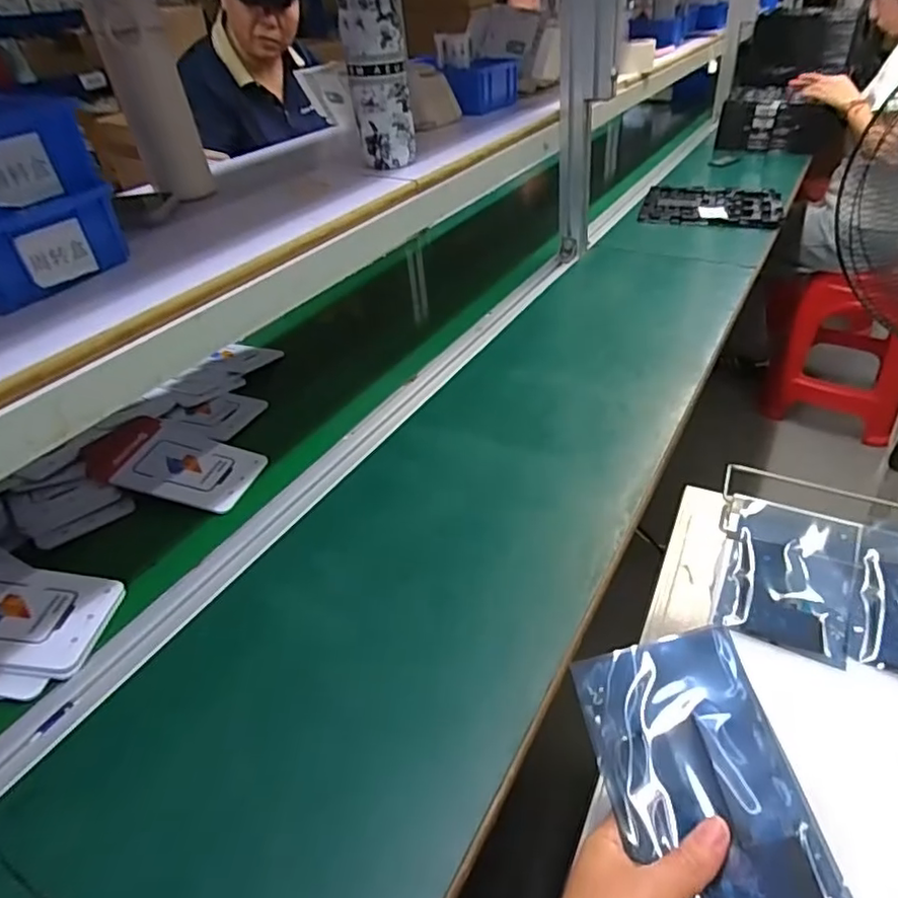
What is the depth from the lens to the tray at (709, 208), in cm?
125.1
